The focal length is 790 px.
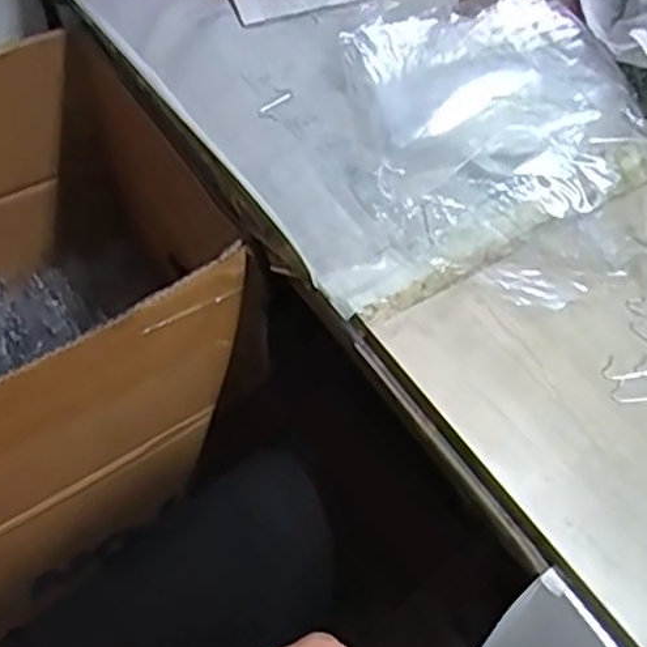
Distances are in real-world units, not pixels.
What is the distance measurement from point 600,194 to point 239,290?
0.26 meters

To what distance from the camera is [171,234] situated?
87.1 centimetres

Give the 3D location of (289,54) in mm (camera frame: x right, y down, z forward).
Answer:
(-28, -219, 642)

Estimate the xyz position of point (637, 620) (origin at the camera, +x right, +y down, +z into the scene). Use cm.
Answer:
(14.8, 14.0, 37.4)

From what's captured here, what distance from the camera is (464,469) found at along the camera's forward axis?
0.43 metres

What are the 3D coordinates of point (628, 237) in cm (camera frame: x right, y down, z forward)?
(19.9, -5.6, 52.1)

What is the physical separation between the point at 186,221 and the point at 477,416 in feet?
1.67

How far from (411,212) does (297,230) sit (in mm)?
77

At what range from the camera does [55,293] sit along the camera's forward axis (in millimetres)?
858

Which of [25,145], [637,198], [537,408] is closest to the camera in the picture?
[537,408]

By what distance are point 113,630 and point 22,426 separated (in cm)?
16.1

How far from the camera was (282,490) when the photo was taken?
1.838 ft

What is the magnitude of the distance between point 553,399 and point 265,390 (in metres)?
0.41

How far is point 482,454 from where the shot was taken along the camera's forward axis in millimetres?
434

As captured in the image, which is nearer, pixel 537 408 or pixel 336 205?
pixel 537 408

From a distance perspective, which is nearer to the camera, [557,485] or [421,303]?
[557,485]

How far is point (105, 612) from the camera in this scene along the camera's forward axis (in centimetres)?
54.2

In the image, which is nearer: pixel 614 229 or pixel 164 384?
pixel 614 229

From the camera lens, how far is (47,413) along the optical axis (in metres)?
0.51

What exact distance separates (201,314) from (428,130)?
0.21 metres

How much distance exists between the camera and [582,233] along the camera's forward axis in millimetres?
526

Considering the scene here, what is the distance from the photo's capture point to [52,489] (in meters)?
0.58

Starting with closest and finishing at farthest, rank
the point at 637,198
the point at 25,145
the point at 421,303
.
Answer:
the point at 421,303, the point at 637,198, the point at 25,145
